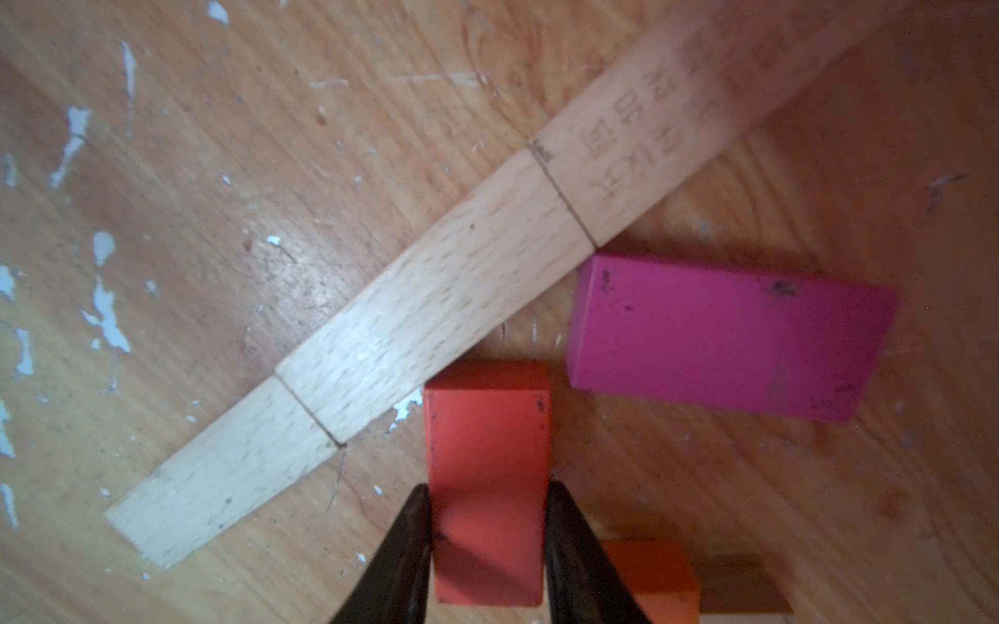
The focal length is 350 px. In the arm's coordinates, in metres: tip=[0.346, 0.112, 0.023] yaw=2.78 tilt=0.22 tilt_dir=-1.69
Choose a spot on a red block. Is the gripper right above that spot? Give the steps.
Red block: at (487, 421)
Going straight down, the gripper lands at: (492, 504)
Offset right in the picture ≈ -0.001 m
Offset up in the picture ≈ 0.028 m
Picture right, in the arm's axes = (cos(yaw), sin(yaw)) = (cos(2.78), sin(2.78)) = (-0.935, 0.354)
Picture up, in the arm's axes = (-sin(yaw), cos(yaw)) = (-0.354, -0.935)
Move = offset right × picture right + offset up × picture up = -0.001 × (-0.935, 0.354) + 0.028 × (-0.354, -0.935) = (-0.009, -0.027) m
Goal = tip + move = (0.346, 0.112) + (-0.009, -0.027) = (0.337, 0.085) m
Length of the move = √((-0.009)² + (-0.027)²) = 0.028 m
Lined up (within 0.02 m)? 0.028 ≥ 0.02, so no
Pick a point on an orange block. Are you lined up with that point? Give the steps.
Orange block: at (648, 572)
Going straight down, the gripper lands at: (492, 504)
Offset right in the picture ≈ 0.044 m
Offset up in the picture ≈ -0.018 m
Picture right, in the arm's axes = (cos(yaw), sin(yaw)) = (cos(2.78), sin(2.78)) = (-0.935, 0.354)
Picture up, in the arm's axes = (-sin(yaw), cos(yaw)) = (-0.354, -0.935)
Move = offset right × picture right + offset up × picture up = 0.044 × (-0.935, 0.354) + (-0.018) × (-0.354, -0.935) = (-0.035, 0.032) m
Goal = tip + move = (0.346, 0.112) + (-0.035, 0.032) = (0.311, 0.144) m
Length of the move = √((-0.035)² + 0.032²) = 0.047 m
Lined up (within 0.02 m)? 0.047 ≥ 0.02, so no
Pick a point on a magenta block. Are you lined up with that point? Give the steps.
Magenta block: at (730, 334)
Going straight down, the gripper lands at: (492, 504)
Offset right in the picture ≈ 0.050 m
Offset up in the picture ≈ 0.050 m
Picture right, in the arm's axes = (cos(yaw), sin(yaw)) = (cos(2.78), sin(2.78)) = (-0.935, 0.354)
Picture up, in the arm's axes = (-sin(yaw), cos(yaw)) = (-0.354, -0.935)
Move = offset right × picture right + offset up × picture up = 0.050 × (-0.935, 0.354) + 0.050 × (-0.354, -0.935) = (-0.064, -0.029) m
Goal = tip + move = (0.346, 0.112) + (-0.064, -0.029) = (0.282, 0.083) m
Length of the move = √((-0.064)² + (-0.029)²) = 0.070 m
Lined up (within 0.02 m)? 0.070 ≥ 0.02, so no
